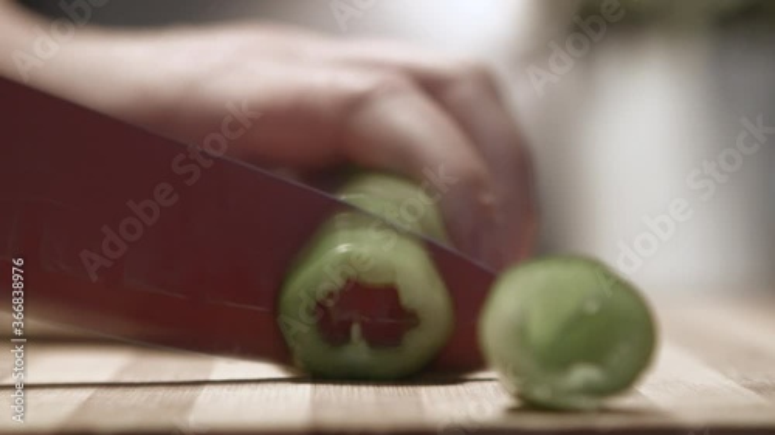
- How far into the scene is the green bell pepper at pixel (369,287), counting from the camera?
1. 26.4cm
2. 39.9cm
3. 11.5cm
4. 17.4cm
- 2
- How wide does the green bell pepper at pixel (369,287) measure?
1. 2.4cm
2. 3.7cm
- 2
